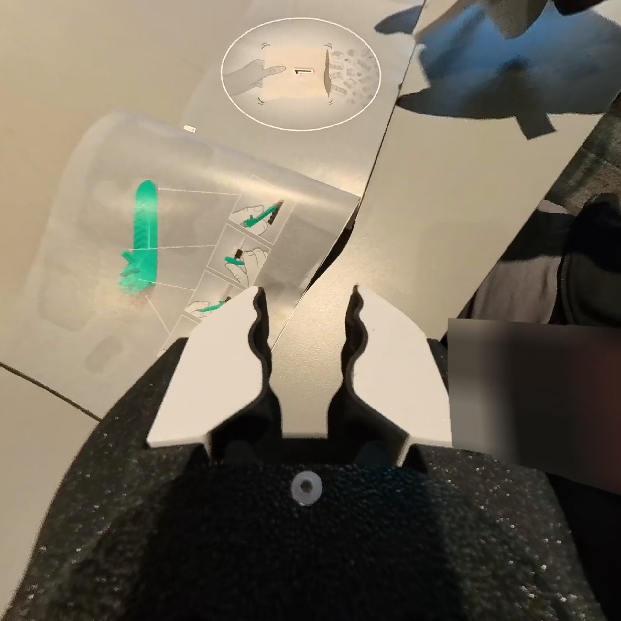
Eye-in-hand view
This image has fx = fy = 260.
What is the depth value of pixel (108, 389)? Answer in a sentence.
The photo places pixel (108, 389) at a depth of 0.136m.

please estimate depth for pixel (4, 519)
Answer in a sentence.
From the lens, pixel (4, 519) is about 0.123m away.

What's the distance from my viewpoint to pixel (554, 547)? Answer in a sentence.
The range from the camera to pixel (554, 547) is 0.045m.

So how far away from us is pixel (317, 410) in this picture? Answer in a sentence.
The distance between the lens and pixel (317, 410) is 0.135m.

